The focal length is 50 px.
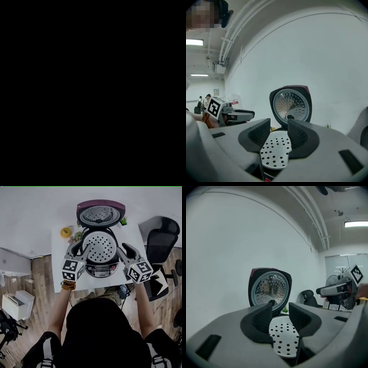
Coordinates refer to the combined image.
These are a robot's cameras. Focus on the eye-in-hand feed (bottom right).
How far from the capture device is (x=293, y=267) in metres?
0.715

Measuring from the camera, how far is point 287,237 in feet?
2.161

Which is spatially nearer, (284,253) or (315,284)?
(284,253)

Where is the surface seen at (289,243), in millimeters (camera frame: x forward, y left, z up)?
(682, -182, 494)

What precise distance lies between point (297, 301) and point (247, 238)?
3.254 ft

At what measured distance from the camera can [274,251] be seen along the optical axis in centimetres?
51.8

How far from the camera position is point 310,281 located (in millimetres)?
1145

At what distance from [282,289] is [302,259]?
0.835 metres

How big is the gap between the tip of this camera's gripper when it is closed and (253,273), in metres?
0.164

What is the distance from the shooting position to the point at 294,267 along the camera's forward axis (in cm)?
72.5

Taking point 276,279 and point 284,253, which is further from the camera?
point 284,253

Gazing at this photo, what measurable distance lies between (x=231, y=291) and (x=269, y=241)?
526 millimetres

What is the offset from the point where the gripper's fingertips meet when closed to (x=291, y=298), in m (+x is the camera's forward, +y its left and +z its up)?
(0.557, -0.173, -0.240)

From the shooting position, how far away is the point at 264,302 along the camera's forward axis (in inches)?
10.46

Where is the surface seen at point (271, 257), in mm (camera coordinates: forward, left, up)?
(492, 57, 181)

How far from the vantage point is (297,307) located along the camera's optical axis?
8.4cm

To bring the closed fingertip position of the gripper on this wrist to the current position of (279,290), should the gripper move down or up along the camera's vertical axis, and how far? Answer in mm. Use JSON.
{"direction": "down", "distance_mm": 29}

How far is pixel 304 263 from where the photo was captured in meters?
0.942

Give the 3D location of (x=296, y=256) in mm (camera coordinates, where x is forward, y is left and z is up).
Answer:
(763, -291, 324)

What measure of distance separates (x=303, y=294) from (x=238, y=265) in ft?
3.076

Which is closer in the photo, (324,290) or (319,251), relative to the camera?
(324,290)

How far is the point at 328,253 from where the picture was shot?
177.1 cm

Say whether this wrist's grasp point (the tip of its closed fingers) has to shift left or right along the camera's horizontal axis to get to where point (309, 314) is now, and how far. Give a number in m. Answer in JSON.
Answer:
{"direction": "right", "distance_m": 0.027}

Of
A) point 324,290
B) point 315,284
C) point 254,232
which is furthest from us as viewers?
point 315,284

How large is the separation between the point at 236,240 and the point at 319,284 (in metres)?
2.839

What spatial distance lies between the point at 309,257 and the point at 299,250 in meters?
0.507

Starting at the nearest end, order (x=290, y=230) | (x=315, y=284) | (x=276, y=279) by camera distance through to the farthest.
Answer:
(x=276, y=279) < (x=290, y=230) < (x=315, y=284)
